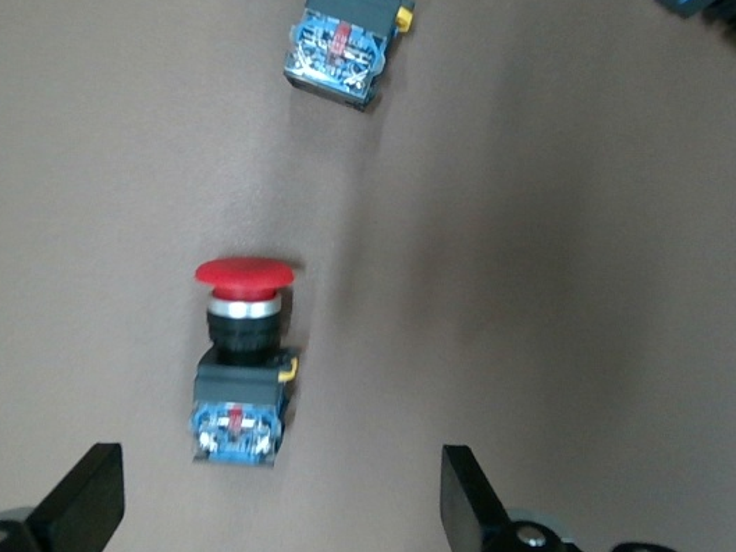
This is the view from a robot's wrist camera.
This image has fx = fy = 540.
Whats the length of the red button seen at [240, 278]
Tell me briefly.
Lengthwise, the red button seen at [240, 278] comes in at around 3.6 centimeters.

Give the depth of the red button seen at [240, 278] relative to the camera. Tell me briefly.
The estimated depth of the red button seen at [240, 278] from the camera is 19.7 centimeters.

